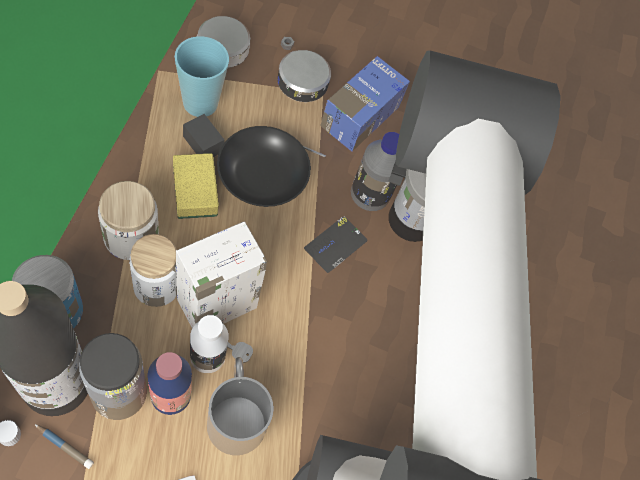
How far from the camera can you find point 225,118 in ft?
4.10

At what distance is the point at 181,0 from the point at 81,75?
425 mm

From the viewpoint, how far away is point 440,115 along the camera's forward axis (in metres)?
0.60

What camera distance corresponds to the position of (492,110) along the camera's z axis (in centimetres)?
60.5

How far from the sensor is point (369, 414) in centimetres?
107.8

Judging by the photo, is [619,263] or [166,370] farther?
[619,263]

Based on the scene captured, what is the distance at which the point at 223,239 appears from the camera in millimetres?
977

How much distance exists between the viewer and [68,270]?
0.99 meters

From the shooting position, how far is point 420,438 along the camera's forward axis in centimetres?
47.7

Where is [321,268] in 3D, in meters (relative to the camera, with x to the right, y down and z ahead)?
(0.002, 0.042, 1.163)

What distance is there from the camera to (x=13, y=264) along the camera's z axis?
6.763ft

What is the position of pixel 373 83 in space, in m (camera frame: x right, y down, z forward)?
(0.084, -0.245, 1.235)

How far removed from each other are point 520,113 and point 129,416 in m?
0.66

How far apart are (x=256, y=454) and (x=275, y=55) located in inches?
25.86

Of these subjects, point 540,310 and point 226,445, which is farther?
point 540,310

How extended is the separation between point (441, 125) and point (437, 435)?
24.8 centimetres

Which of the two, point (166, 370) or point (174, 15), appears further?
point (174, 15)
